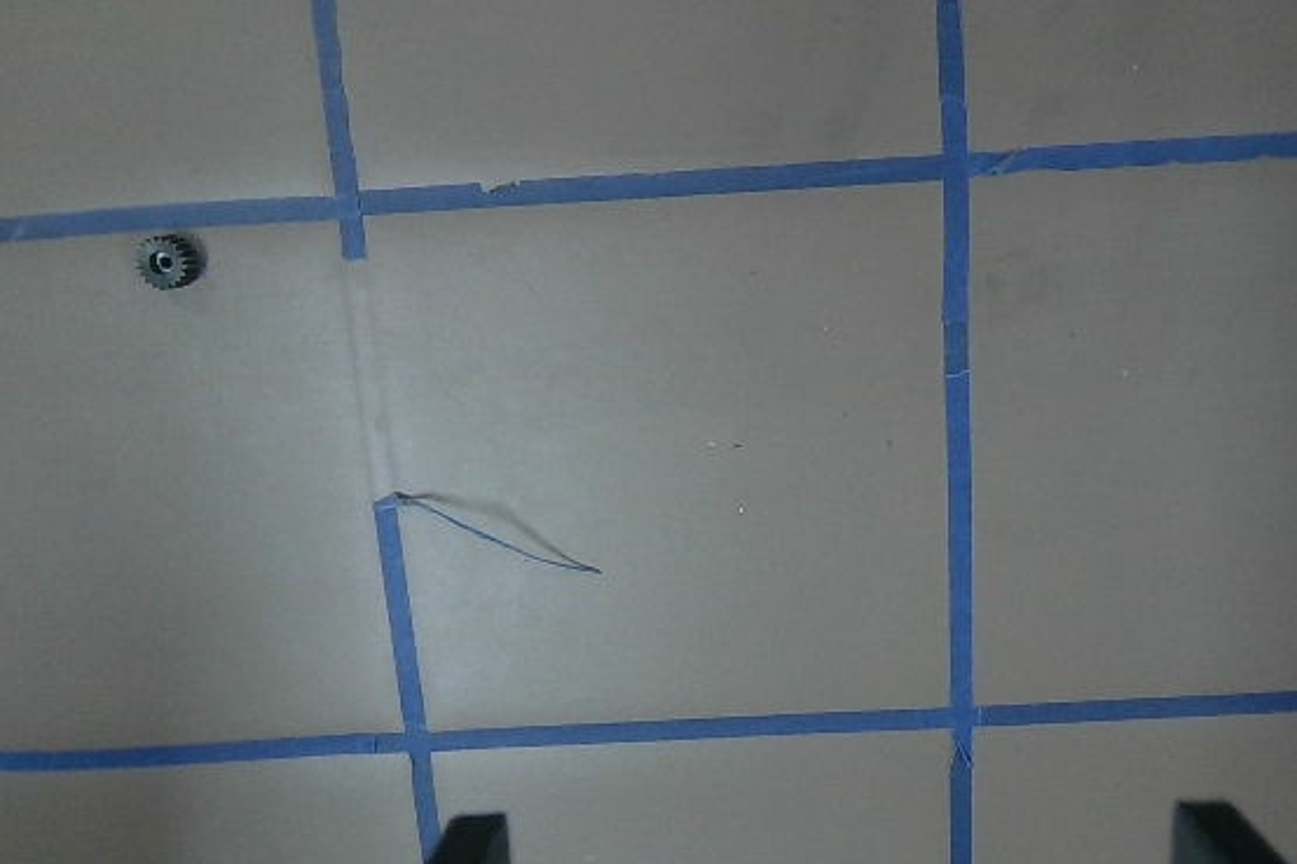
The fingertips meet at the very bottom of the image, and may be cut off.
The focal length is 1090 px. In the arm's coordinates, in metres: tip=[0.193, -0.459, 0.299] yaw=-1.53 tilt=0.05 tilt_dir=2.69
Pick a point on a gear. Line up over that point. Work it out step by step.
Gear: pixel (169, 263)
Spot straight below the gripper: (799, 466)
Offset right in the picture: about -0.256 m
Offset up in the picture: about 0.092 m
Picture right, in the arm's axes = (cos(yaw), sin(yaw)) = (cos(-1.53), sin(-1.53)) = (0.041, -0.999)
Picture up, in the arm's axes = (-sin(yaw), cos(yaw)) = (0.999, 0.041)
Move = offset right * picture right + offset up * picture up = -0.256 * (0.041, -0.999) + 0.092 * (0.999, 0.041) = (0.081, 0.260) m
Target = tip + move = (0.193, -0.459) + (0.081, 0.260) = (0.274, -0.199) m
Length of the move = sqrt(0.081^2 + 0.260^2) = 0.272 m
Lined up before the move (within 0.02 m)? 0.272 >= 0.02, so no
